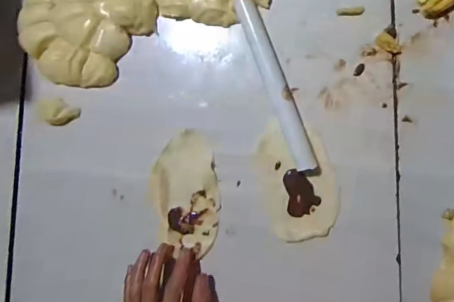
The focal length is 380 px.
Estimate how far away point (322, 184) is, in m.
0.466
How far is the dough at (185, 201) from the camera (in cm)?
48.1
